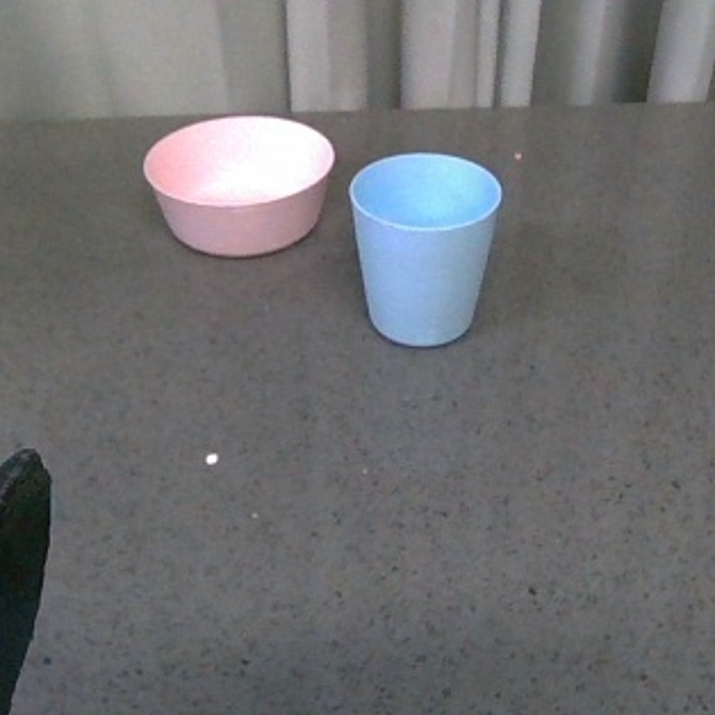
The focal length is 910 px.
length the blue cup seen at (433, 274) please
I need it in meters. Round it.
about 0.10 meters
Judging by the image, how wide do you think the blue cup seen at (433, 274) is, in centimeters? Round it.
about 7 centimeters
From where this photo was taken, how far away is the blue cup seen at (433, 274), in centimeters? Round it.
about 46 centimeters
